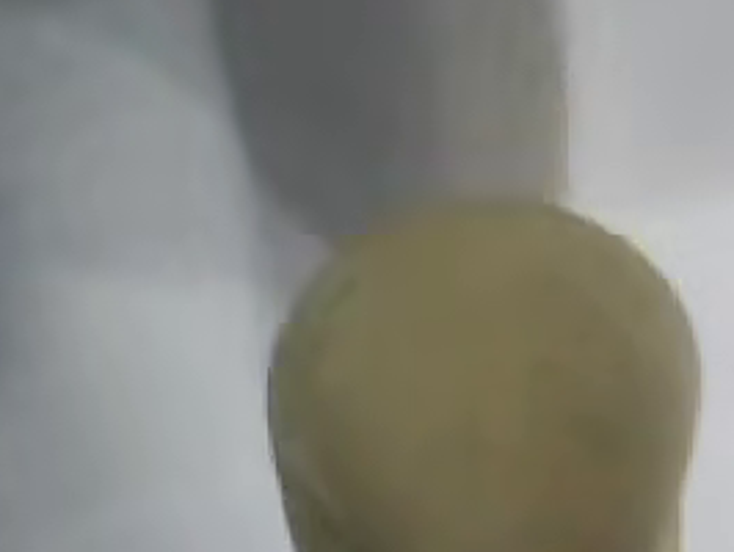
Query: Estimate the distance between the camera and the surface at (258, 285).
A) 17 inches
B) 8 inches
Result: B
Query: Estimate the distance between the camera and the surface at (144, 426).
A) 8 inches
B) 13 inches
Result: A
Query: Estimate the distance between the camera and the surface at (721, 164).
A) 13 inches
B) 7 inches
Result: B
